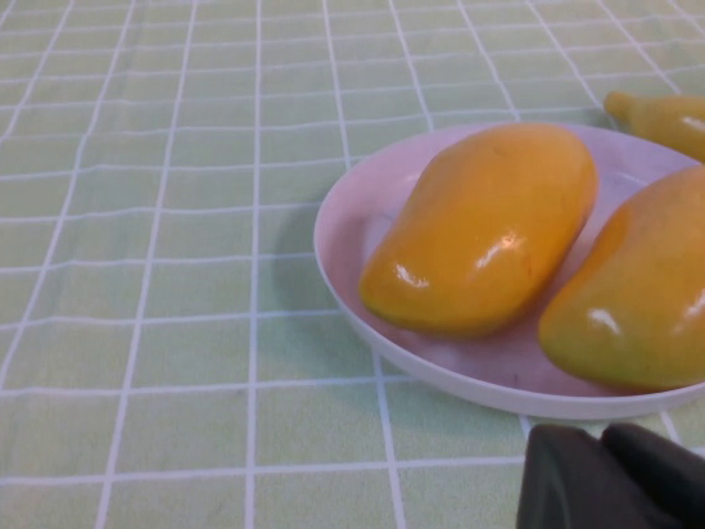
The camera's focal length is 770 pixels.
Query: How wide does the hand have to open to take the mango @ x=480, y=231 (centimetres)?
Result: I'd estimate 6.4 cm.
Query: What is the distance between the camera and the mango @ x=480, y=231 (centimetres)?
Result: 27.7 cm from the camera.
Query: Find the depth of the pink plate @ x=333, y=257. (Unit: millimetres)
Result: About 336 mm from the camera.
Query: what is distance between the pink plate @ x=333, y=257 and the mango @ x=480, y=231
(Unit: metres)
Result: Looks like 0.077 m.
